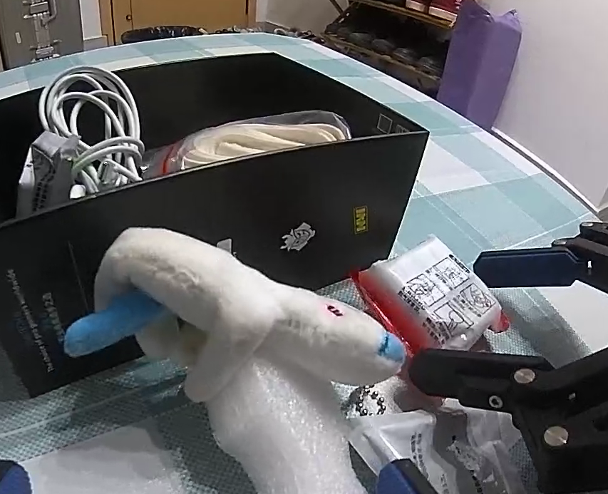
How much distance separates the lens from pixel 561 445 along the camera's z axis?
0.091 m

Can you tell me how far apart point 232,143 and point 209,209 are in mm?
72

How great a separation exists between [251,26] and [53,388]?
273.3cm

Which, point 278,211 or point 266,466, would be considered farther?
point 278,211

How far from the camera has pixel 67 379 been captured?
5.26 inches

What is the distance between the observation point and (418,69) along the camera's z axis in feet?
4.853

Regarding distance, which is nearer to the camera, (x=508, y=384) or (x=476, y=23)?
(x=508, y=384)

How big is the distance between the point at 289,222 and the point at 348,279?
60 millimetres

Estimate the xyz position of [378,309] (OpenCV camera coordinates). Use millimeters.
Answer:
(30, 24, 172)

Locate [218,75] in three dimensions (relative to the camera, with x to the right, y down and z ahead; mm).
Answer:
(-42, -97, 229)

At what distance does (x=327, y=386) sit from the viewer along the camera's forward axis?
0.409 ft

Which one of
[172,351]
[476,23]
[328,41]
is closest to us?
[172,351]

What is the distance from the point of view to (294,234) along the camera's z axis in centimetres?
16.4

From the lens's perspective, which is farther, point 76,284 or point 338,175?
point 338,175

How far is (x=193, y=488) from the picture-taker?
117 millimetres

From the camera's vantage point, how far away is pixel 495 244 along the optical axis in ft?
0.862

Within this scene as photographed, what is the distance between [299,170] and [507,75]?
5.117 ft

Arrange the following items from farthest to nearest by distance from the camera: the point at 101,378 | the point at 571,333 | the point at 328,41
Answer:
1. the point at 328,41
2. the point at 571,333
3. the point at 101,378

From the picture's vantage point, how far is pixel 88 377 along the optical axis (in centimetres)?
14.0

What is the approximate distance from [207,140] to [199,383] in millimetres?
123

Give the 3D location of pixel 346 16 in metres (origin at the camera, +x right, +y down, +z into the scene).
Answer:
(0.237, -1.018, 1.743)

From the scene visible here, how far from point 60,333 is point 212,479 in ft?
0.224

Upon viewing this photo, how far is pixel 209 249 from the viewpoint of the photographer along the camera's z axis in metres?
0.111
